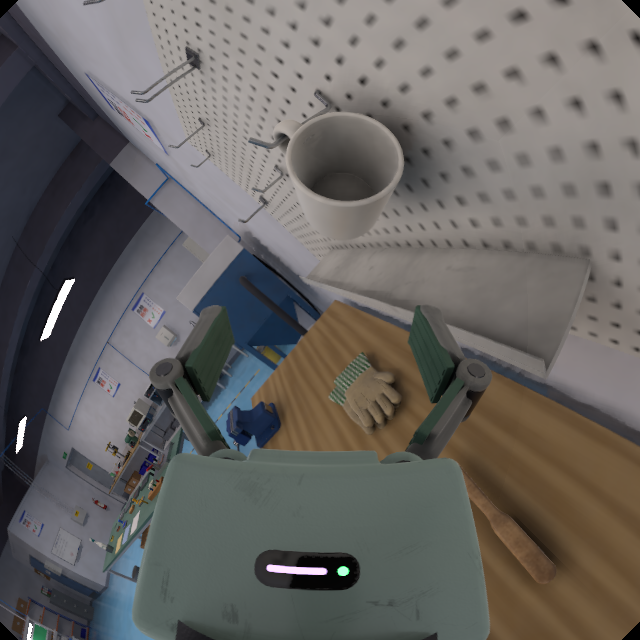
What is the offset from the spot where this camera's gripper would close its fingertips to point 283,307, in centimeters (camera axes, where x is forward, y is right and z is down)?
(169.2, -25.4, -8.9)

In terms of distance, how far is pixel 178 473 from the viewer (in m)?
0.047

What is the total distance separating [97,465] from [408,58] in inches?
328.84

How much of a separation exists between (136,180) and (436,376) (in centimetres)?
309.7

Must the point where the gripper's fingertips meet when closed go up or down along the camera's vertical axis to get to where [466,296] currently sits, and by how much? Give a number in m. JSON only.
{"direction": "up", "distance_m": 0.022}

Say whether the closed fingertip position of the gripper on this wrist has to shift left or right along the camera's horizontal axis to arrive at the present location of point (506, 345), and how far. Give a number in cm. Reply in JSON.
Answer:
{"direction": "right", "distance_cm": 11.1}

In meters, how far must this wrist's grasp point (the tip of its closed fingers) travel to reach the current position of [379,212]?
0.112

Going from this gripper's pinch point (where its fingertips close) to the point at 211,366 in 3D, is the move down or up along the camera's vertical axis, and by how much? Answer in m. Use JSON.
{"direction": "down", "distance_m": 0.019}

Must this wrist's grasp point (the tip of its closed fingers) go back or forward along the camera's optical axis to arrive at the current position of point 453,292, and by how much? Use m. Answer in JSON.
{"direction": "forward", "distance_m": 0.080}

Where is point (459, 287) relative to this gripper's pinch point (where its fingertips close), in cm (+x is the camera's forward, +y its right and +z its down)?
(7.7, 12.5, -3.1)

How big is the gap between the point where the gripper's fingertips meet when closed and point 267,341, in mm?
1825

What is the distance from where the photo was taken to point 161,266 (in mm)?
4259

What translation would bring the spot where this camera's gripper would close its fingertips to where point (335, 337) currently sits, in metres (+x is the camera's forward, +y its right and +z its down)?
(0.850, 0.058, 0.063)

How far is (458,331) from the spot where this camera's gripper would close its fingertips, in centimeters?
10.5

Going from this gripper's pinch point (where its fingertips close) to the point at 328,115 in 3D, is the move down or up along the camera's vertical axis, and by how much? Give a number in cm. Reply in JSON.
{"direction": "up", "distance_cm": 14.7}

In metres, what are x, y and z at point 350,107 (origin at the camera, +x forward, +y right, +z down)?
(0.176, 0.026, -0.183)

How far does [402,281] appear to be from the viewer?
0.292 m

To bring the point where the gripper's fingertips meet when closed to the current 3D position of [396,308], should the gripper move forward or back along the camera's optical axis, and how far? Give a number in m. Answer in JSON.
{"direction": "forward", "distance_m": 0.110}

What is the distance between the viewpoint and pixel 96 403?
13.990ft

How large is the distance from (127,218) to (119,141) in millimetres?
2479
